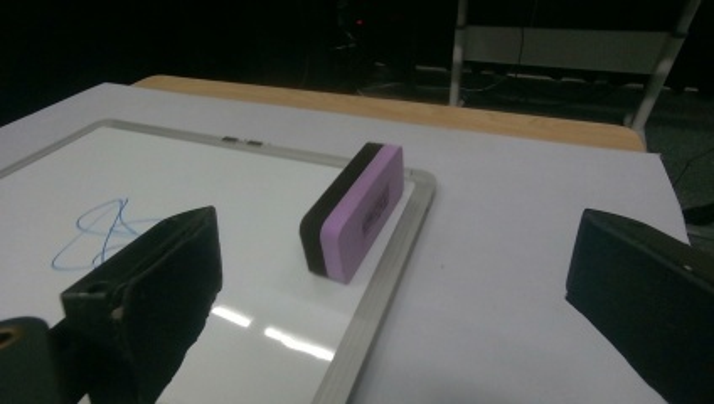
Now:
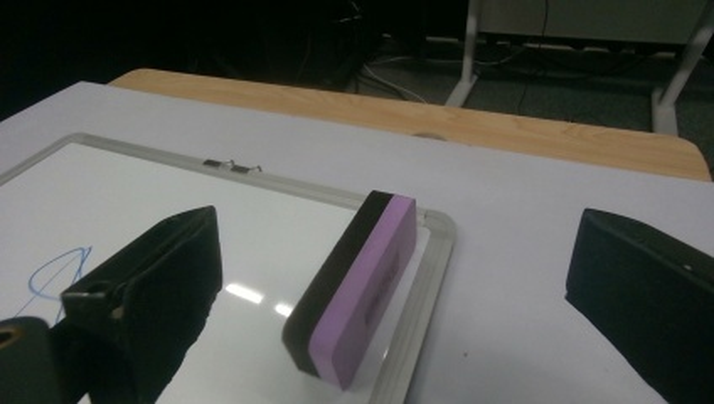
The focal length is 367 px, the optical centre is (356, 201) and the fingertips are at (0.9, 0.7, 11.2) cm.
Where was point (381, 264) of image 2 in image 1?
[374, 187]
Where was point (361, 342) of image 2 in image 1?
[358, 249]
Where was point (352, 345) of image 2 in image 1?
[352, 244]
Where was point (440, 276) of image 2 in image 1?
[422, 212]
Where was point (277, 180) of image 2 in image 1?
[287, 151]
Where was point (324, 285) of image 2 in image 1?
[330, 196]
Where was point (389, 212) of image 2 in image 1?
[381, 155]
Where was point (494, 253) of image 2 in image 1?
[467, 200]
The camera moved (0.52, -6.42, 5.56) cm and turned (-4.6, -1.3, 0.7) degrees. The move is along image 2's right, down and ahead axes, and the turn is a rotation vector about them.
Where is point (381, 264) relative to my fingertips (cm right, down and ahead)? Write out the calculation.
In image 1: (374, 187)
Lens distortion: small
Without the rotation = (374, 187) rotated by (4.6, 1.3, -0.7) degrees = (382, 157)
Shift in y = 157 - 264 = -107 px
Pixels from centre = 157 - 201 = -44 px
Depth = (focal length * move down - pixels from centre * move ahead) / shift = (367 * (-6.42) - (-44) * 5.56) / (-107) = (-2356.14 - (-244.64)) / (-107) = -2111.5 / (-107) = 19.7 cm
Right of the camera = (x - centre x) * depth / focal length = (381 - 356) * 19.7 / 367 = 1.3 cm
Down from the camera = (y - centre y) * depth / focal length = (264 - 201) * 19.7 / 367 = 3.4 cm
From the fingertips = (right, down, depth) - fingertips = (1.3, 3.4, 19.7) - (0.9, 0.7, 11.2) = (0.4, 2.7, 8.5) cm
Would the fingertips close on that exact spot? no
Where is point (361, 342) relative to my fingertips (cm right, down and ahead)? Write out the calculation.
In image 1: (358, 249)
Lens distortion: small
Without the rotation = (358, 249) rotated by (4.6, 1.3, -0.7) degrees = (367, 219)
Shift in y = 219 - 342 = -123 px
Pixels from centre = 219 - 201 = 18 px
Depth = (focal length * move down - pixels from centre * move ahead) / shift = (367 * (-6.42) - 18 * 5.56) / (-123) = (-2356.14 - 100.08) / (-123) = -2456.22 / (-123) = 20.0 cm
Right of the camera = (x - centre x) * depth / focal length = (361 - 356) * 20.0 / 367 = 0.3 cm
Down from the camera = (y - centre y) * depth / focal length = (342 - 201) * 20.0 / 367 = 7.7 cm
From the fingertips = (right, down, depth) - fingertips = (0.3, 7.7, 20.0) - (0.9, 0.7, 11.2) = (-0.6, 7.0, 8.8) cm
Would the fingertips close on that exact spot? no
